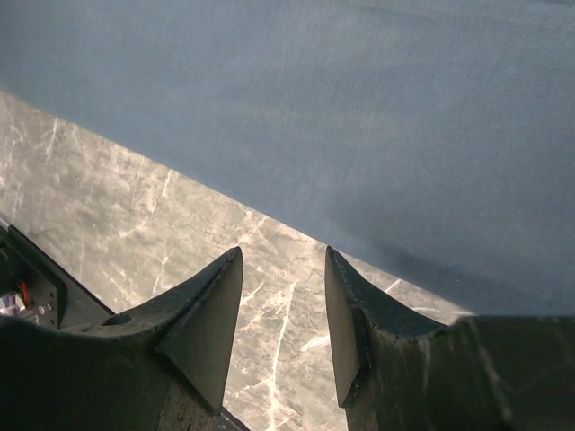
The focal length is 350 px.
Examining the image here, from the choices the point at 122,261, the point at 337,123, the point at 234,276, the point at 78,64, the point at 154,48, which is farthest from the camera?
the point at 122,261

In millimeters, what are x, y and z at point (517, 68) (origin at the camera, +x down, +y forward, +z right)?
(-56, 134, 85)

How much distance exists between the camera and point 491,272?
0.516ft

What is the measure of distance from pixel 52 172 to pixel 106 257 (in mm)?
98

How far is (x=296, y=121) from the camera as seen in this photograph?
187 millimetres

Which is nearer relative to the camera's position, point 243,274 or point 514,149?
point 514,149

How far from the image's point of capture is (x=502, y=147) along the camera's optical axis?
0.143 meters

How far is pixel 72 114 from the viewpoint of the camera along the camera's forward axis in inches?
11.43

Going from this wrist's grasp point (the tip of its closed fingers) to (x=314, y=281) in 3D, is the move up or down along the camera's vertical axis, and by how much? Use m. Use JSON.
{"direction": "down", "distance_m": 0.022}

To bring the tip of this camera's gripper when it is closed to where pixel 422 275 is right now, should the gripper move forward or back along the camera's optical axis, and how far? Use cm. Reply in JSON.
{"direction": "forward", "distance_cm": 2.4}

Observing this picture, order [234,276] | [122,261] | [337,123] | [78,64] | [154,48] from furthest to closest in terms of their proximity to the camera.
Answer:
[122,261], [78,64], [154,48], [337,123], [234,276]

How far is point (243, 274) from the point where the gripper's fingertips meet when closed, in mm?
95

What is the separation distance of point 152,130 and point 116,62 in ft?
0.183

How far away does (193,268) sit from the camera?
26.2 centimetres

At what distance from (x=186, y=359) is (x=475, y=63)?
148 millimetres

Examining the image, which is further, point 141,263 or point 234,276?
point 141,263

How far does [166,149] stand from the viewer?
24.2cm

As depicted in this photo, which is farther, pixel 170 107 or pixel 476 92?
pixel 170 107

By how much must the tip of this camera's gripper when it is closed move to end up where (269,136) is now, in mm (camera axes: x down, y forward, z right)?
(-61, 48, -9)

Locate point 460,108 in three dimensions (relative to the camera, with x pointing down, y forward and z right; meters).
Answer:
(-0.044, 0.147, 0.069)

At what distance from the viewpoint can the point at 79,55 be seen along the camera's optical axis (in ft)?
0.871

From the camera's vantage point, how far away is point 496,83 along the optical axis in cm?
13.8

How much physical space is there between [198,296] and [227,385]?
0.219 m

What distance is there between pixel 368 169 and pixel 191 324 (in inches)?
4.76

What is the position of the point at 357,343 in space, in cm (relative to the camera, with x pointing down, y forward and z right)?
(2.6, 7.1, 1.3)

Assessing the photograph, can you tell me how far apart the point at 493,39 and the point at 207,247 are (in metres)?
0.200

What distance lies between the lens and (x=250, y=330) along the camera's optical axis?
248 mm
